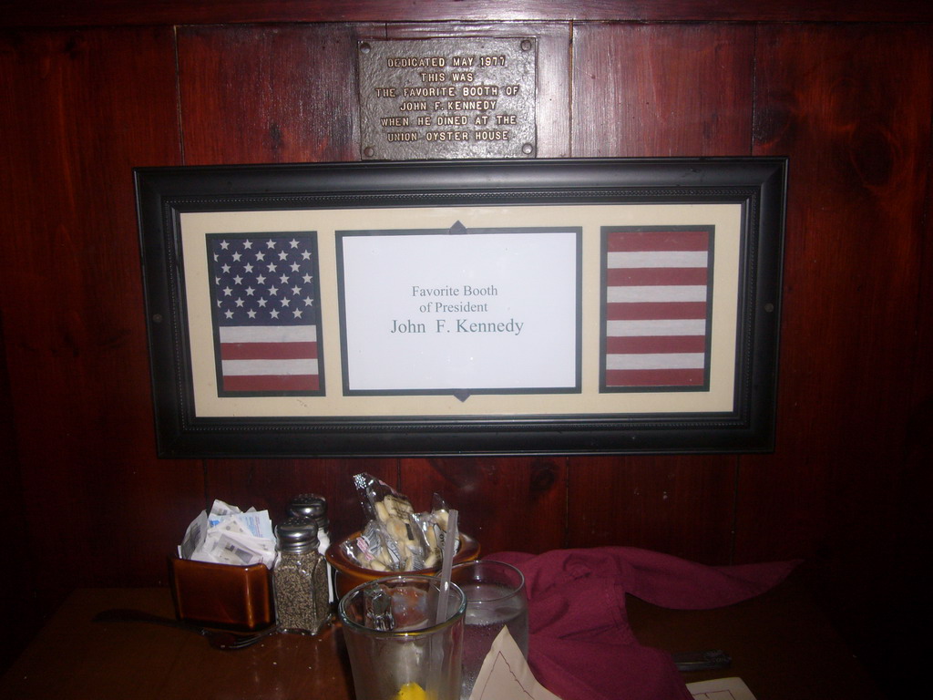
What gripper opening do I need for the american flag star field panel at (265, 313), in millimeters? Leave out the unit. 109
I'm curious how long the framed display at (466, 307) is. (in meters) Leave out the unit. 0.653
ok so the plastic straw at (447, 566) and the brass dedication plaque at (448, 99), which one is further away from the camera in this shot brass dedication plaque
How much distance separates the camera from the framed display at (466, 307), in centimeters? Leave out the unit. 74.8
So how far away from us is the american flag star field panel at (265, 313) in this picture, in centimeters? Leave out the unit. 75.2
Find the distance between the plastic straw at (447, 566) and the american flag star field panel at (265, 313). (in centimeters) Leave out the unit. 34.1
